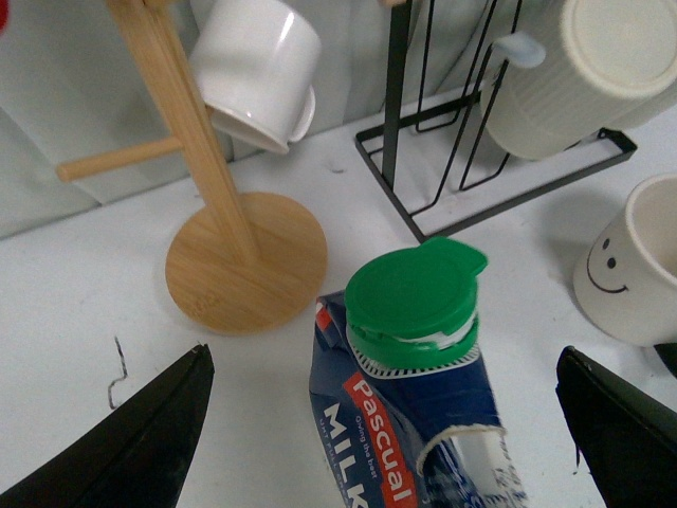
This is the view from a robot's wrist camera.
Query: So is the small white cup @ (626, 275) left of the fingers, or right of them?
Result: right
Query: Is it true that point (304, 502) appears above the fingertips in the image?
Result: nope
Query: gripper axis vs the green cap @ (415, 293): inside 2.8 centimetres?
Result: yep
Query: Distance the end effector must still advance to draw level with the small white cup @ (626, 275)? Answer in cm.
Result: 13.8 centimetres
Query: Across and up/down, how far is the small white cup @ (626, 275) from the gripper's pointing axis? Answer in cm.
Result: right by 16.6 centimetres; down by 6.6 centimetres
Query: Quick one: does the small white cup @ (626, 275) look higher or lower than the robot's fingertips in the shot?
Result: higher
